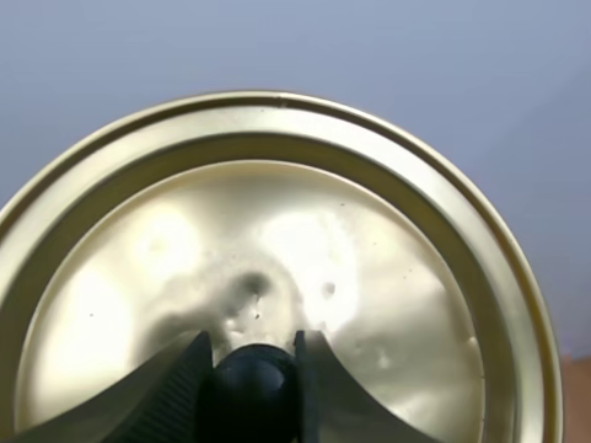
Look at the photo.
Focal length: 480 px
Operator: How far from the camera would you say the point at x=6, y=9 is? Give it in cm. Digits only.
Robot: 30.5
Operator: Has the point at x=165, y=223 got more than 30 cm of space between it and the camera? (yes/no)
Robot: no
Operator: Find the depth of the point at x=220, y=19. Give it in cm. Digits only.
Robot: 34.5
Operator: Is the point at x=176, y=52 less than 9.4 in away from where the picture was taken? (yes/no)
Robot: no
